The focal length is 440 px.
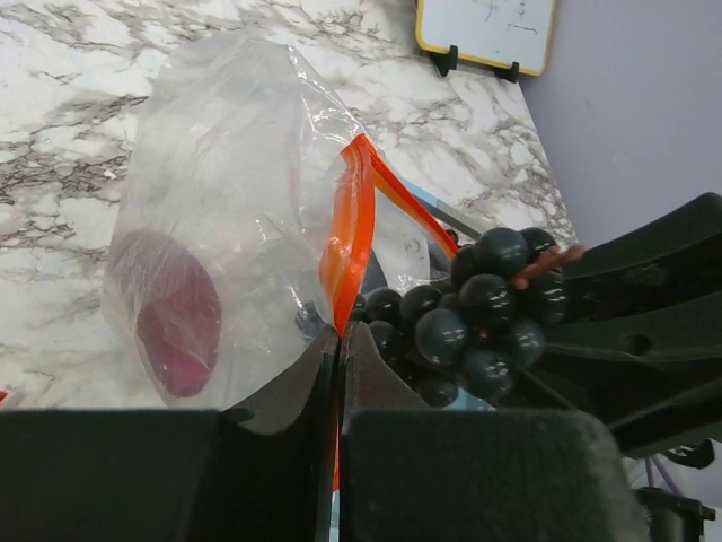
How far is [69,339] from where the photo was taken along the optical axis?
302mm

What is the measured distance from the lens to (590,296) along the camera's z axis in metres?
0.169

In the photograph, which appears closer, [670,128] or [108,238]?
[108,238]

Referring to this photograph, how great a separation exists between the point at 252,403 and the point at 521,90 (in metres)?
0.844

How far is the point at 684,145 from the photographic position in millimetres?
614

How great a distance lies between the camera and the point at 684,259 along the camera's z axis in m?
0.155

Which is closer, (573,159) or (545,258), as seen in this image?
(545,258)

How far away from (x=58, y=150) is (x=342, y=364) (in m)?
0.340

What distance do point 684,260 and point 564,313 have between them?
0.046 metres

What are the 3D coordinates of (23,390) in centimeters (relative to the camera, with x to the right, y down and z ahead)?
(-22.0, 7.3, 28.1)

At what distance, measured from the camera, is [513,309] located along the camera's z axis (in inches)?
6.13

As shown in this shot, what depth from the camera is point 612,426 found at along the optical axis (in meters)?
0.167

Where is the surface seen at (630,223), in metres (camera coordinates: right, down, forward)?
(0.411, -0.084, 0.680)

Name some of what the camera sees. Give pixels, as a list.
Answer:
- clear zip-top bag (227, 216)

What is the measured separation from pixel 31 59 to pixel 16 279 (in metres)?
0.178

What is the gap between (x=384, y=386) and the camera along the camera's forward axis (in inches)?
3.50

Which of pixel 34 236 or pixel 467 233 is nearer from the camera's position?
pixel 34 236

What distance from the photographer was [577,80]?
717mm
